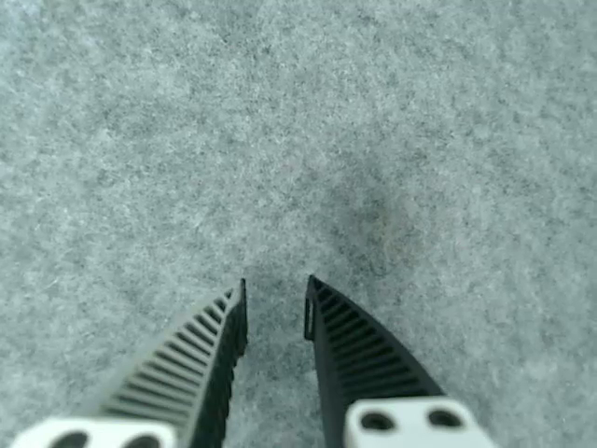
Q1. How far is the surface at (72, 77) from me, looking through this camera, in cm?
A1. About 13.4cm.

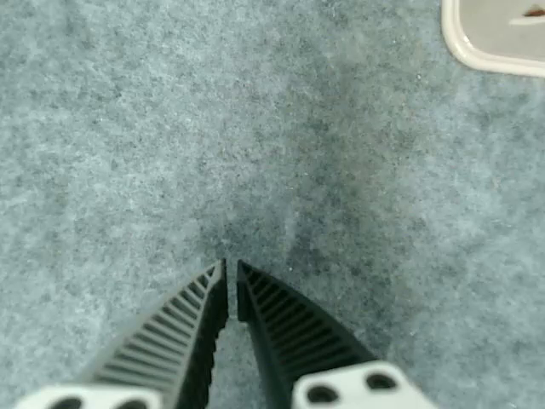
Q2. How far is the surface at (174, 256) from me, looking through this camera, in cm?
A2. About 17.8cm.

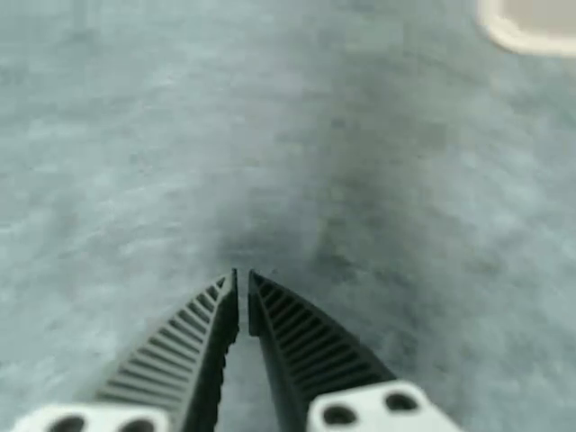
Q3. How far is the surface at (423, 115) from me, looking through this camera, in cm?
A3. About 15.1cm.

